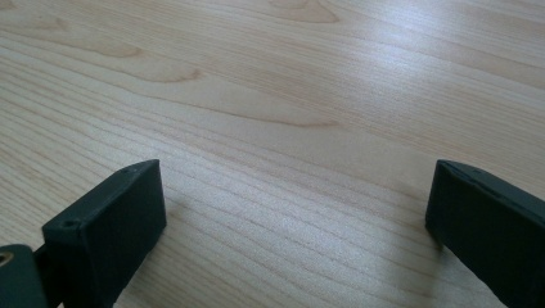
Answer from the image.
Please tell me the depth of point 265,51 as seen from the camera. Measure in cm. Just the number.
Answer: 13.5
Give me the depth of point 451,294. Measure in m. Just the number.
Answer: 0.089
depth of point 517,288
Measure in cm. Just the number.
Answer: 6.0
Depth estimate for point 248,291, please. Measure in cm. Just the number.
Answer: 9.0
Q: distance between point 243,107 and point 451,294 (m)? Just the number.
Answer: 0.101
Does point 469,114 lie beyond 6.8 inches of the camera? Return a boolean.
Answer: False
